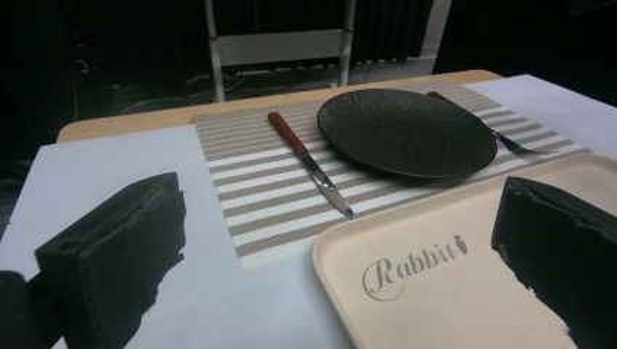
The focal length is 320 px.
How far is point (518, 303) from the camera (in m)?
0.220
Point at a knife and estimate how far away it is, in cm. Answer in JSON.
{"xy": [322, 181], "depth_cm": 31.8}
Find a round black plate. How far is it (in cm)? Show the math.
Location: (399, 130)
Edges: (320, 111), (493, 155)
Apparent size = √((493 - 320)² + (155 - 111)²) = 179 px
Real size ≈ 20.1 cm
Depth = focal length · real size / apparent size = 320 · 20.1 / 179 = 35.9 cm
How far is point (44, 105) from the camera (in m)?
1.157
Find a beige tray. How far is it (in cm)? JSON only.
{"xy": [462, 306], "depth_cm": 21.6}
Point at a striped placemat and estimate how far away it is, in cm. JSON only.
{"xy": [280, 213], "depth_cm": 28.3}
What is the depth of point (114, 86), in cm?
183.3
